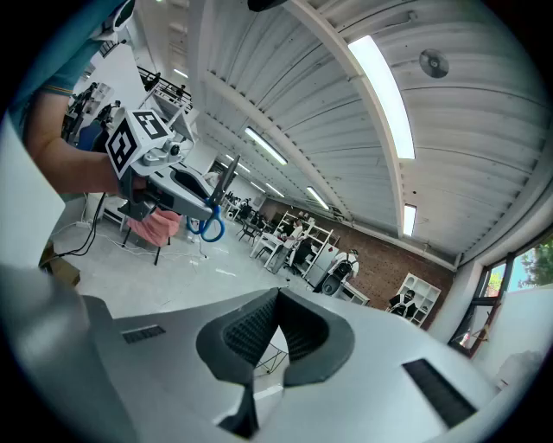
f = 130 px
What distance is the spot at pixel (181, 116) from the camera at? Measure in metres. 1.395 m
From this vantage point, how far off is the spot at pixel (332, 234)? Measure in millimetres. 4856 mm
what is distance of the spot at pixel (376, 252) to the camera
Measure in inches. 146.2 in
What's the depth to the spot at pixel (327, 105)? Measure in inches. 55.7 in
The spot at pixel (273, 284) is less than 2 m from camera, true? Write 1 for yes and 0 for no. 0
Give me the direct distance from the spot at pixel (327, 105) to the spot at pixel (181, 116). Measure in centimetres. 218.4 cm
